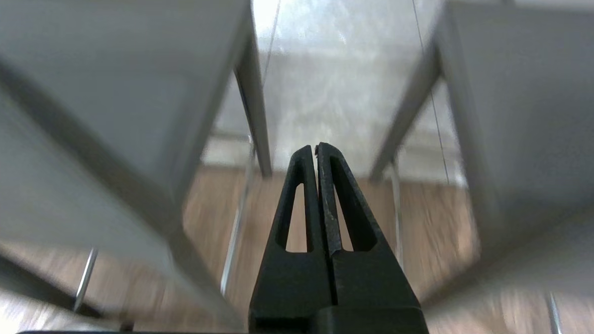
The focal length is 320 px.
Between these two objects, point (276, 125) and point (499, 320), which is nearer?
point (499, 320)

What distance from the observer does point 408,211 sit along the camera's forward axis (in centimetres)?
91.8

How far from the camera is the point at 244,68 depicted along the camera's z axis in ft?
1.846

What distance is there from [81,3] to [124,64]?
160mm

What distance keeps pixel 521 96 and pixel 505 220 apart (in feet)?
0.534

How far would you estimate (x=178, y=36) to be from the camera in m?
0.410

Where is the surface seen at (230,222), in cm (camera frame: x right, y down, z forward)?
(-18.1, 15.3, 89.2)

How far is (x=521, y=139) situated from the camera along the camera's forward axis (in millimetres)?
333

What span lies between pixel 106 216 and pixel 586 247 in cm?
32.1

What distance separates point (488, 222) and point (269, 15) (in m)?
1.332

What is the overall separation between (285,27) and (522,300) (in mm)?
1233

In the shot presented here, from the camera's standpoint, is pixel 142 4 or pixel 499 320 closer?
pixel 142 4

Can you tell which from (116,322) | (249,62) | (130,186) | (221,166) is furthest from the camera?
(221,166)

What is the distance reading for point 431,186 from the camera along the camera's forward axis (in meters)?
0.962

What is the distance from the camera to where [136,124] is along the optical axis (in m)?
0.332

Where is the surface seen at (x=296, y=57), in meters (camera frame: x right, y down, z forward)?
(-0.001, -0.426, 1.251)

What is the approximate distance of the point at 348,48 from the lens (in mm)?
1286

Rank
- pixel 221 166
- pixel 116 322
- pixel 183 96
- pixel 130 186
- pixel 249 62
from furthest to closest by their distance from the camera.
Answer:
pixel 221 166
pixel 116 322
pixel 249 62
pixel 183 96
pixel 130 186

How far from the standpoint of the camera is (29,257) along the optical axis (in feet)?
2.693

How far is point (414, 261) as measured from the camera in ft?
2.768

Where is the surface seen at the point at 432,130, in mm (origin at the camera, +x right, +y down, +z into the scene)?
(452, -121, 1071)

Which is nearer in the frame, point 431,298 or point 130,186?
point 130,186

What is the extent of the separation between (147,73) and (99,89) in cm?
5.5
